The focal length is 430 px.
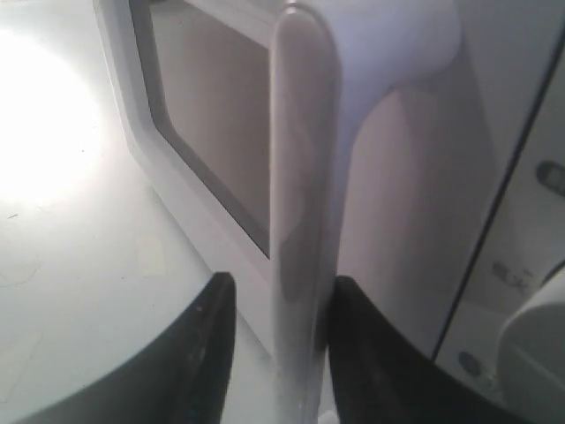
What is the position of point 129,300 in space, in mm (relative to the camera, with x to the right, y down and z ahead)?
(-99, 69, 286)

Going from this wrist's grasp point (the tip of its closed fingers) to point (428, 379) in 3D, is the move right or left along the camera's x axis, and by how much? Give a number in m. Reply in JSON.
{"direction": "right", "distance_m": 0.025}

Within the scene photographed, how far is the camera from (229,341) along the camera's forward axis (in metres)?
0.11

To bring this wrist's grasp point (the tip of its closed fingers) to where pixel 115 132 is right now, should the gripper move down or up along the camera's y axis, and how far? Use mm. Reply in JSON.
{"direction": "up", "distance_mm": 96}

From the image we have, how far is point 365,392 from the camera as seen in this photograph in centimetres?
7.5

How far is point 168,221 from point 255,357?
141 millimetres

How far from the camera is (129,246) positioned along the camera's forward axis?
32.4 cm

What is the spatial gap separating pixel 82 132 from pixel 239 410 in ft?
1.10

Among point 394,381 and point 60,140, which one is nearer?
point 394,381

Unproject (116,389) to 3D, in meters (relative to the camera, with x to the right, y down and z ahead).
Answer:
(-0.025, 0.029, 0.065)

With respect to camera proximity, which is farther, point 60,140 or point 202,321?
point 60,140

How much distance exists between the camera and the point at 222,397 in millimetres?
107

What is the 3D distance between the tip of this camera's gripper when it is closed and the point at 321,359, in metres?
0.02

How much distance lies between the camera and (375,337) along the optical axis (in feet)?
0.28

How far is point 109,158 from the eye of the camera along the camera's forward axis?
415 millimetres

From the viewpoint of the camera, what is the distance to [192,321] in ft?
0.29

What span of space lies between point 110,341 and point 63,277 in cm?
6.9

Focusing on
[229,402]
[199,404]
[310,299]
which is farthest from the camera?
[229,402]

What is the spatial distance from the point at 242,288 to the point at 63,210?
0.19 meters

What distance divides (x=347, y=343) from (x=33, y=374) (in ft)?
0.73

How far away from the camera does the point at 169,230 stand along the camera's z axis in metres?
0.34

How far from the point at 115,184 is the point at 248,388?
22.5 cm

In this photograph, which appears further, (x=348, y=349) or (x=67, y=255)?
(x=67, y=255)

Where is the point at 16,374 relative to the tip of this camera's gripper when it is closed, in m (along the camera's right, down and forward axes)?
(-0.145, 0.067, 0.122)

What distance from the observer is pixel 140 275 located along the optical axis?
304 mm

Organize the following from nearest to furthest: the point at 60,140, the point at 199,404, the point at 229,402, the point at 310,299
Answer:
the point at 199,404
the point at 310,299
the point at 229,402
the point at 60,140

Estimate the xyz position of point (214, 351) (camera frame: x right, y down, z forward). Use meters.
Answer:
(-0.013, 0.031, 0.087)
